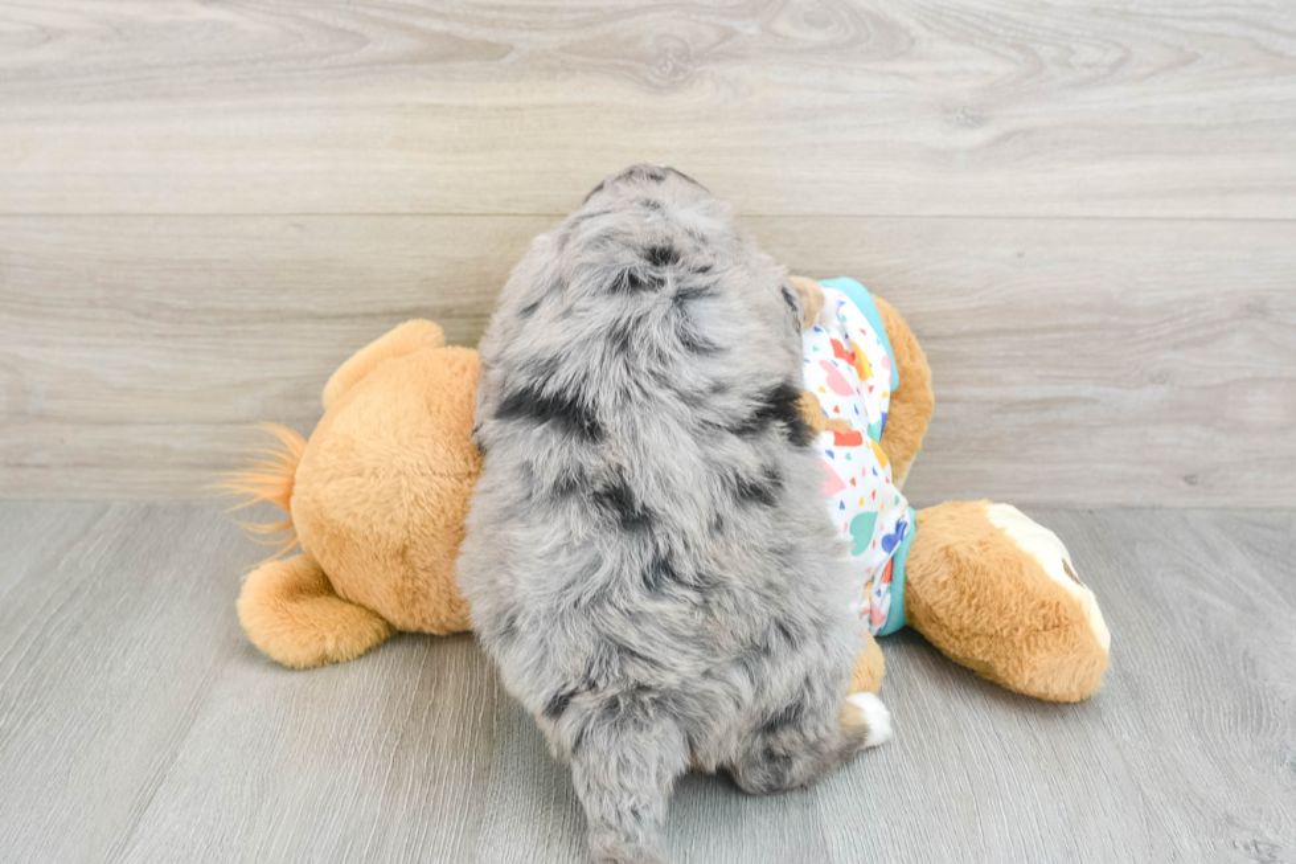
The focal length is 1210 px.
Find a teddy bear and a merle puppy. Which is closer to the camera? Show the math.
Teddy bear: at (429, 475), depth ≈ 59.1 cm
Merle puppy: at (660, 515), depth ≈ 49.5 cm
Depths: 49.5 < 59.1
Closer to the camera: merle puppy
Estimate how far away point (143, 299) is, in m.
0.718
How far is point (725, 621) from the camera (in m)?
0.497
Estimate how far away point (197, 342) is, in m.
0.728
